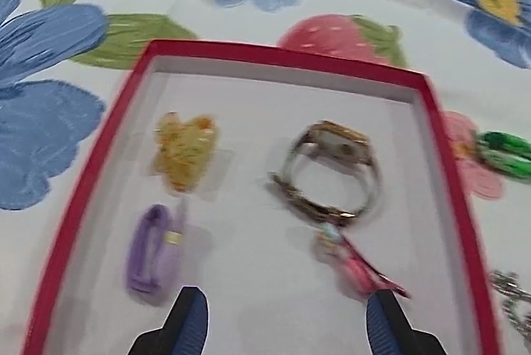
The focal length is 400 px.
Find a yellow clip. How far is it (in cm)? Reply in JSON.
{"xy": [183, 150], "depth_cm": 21.8}
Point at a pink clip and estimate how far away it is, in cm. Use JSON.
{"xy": [358, 261], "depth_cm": 19.9}
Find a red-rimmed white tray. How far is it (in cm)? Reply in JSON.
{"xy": [453, 189], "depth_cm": 23.1}
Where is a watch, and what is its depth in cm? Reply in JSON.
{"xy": [330, 175], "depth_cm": 24.9}
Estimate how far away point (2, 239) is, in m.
0.18
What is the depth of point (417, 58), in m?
0.33
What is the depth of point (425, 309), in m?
0.20
